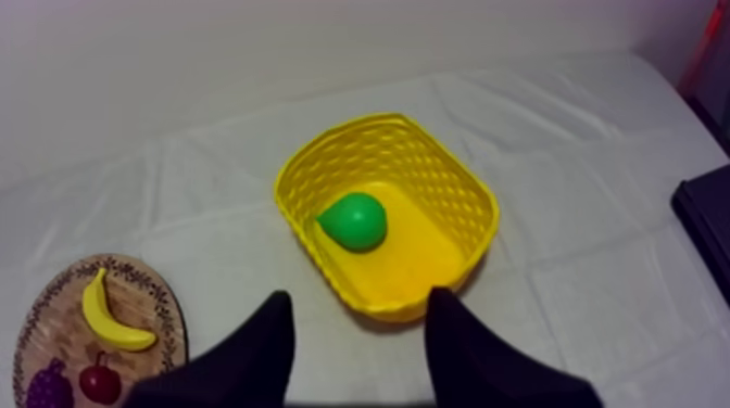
(1) Along the image's horizontal, which way should someone push the banana to move it toward the pear, left or right?
Solution: right
(2) To drag the banana away from the pear, should I pull it leftward in the picture?
Solution: yes
(3) Should the camera swing right or left to bring the wooden board at <57, 334> toward the centre of the view?
Solution: left
